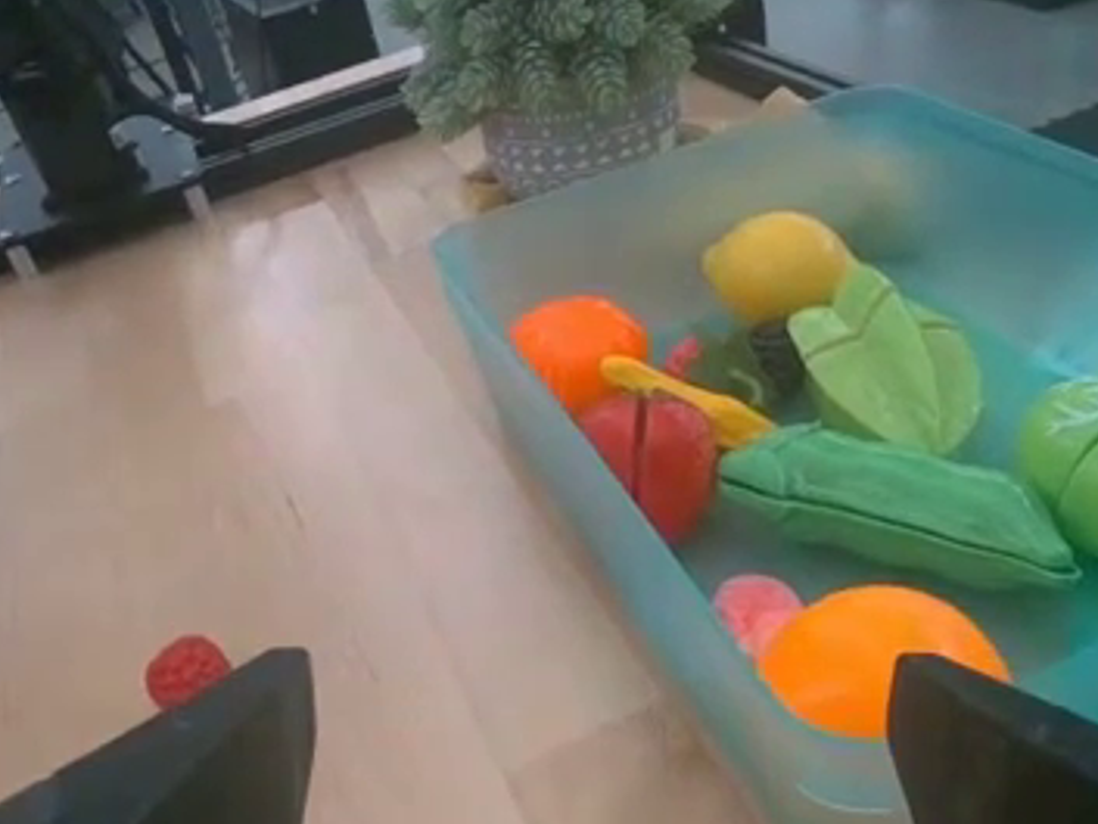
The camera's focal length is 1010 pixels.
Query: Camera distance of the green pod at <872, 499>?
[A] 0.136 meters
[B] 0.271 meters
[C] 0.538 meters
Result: [B] 0.271 meters
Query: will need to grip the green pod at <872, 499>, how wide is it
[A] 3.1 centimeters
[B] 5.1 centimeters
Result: [A] 3.1 centimeters
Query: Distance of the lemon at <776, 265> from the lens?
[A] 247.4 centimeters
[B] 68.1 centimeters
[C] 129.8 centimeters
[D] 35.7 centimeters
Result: [D] 35.7 centimeters
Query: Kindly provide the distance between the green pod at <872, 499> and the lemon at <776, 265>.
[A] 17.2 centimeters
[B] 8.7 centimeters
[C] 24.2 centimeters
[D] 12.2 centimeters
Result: [D] 12.2 centimeters
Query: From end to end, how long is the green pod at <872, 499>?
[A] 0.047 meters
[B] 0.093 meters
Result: [B] 0.093 meters
